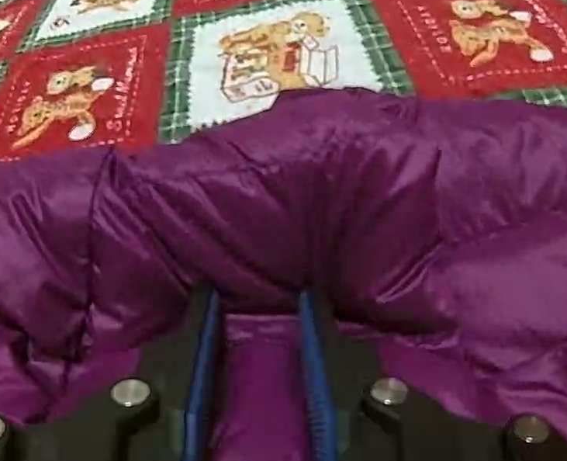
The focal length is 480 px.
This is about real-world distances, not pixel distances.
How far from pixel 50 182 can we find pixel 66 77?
0.395ft

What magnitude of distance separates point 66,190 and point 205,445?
0.218 ft

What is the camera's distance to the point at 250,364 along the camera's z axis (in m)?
0.103

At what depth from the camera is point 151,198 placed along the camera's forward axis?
107mm

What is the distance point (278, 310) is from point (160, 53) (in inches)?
5.53

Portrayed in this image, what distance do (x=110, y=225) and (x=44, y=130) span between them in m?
0.104

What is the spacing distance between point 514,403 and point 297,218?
6.4cm

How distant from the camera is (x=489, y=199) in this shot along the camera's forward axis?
0.351 ft

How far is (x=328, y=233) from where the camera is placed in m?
0.109

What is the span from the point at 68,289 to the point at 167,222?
29 millimetres

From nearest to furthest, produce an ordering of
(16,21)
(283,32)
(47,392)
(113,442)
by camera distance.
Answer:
(113,442), (47,392), (283,32), (16,21)

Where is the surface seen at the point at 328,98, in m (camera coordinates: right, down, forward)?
(0.012, -0.034, 0.119)

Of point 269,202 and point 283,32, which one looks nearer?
point 269,202

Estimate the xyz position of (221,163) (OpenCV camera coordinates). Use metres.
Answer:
(-0.014, -0.016, 0.109)

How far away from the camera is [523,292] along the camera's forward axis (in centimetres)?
9.6

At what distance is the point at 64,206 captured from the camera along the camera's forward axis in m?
0.103

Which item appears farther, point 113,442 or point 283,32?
point 283,32

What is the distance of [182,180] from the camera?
107 mm

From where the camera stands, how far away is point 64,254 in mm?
103

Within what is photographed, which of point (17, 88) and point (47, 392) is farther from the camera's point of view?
point (17, 88)

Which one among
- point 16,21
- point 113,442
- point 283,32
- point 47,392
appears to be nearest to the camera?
point 113,442

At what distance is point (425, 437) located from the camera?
0.068 metres

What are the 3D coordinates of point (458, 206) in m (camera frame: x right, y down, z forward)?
(0.041, -0.005, 0.107)
